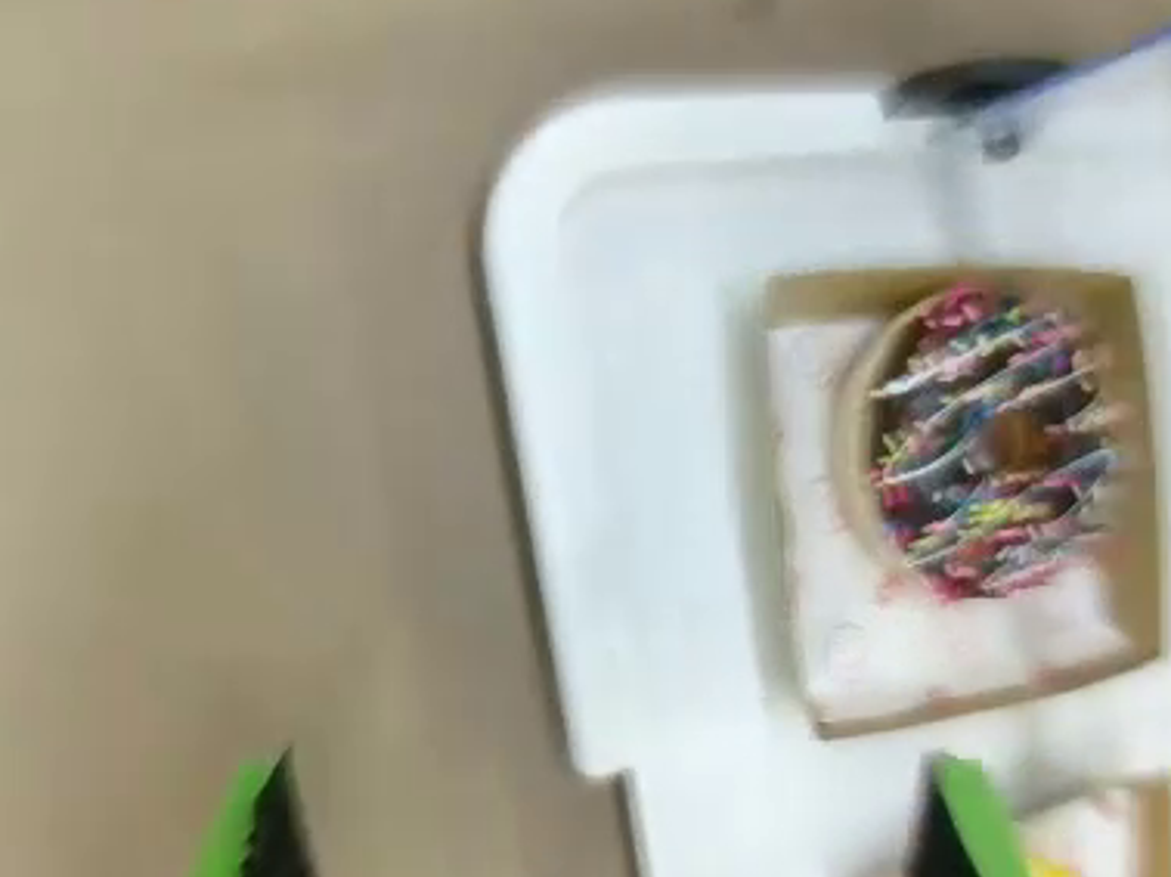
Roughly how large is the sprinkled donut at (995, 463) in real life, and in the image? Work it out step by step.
Actual size ≈ 9.0 cm
Edges: (992, 292), (992, 596)
Apparent size = 596 − 292 = 304 px
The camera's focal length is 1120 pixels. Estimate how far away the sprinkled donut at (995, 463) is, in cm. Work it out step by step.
Distance from the camera = focal length × actual size ÷ apparent size = 1120 × 9.0 ÷ 304 = 33.2 cm
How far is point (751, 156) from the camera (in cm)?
30.7
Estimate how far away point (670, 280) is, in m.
0.315
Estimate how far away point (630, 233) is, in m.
0.310
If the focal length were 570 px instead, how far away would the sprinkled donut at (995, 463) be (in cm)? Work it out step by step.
Distance from the camera = focal length × actual size ÷ apparent size = 570 × 9.0 ÷ 304 = 16.9 cm
